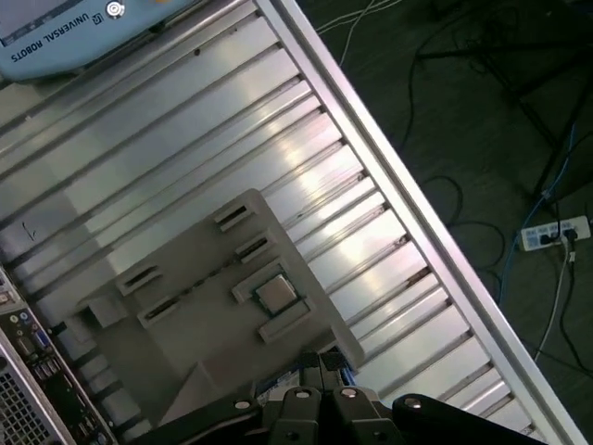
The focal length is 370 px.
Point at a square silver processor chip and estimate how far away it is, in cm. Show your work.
Position in the image: (276, 294)
Opposite edges: (262, 303), (291, 284)
Span in pixels = sqrt((291 - 262)^2 + (303 - 284)^2) = 35 px
Physical span ≈ 3.3 cm
Distance from the camera = focal length * physical span / span in pixels = 370 * 3.3 / 35 = 34.9 cm
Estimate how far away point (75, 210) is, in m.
0.37
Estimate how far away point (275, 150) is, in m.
0.38
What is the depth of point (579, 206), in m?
1.22
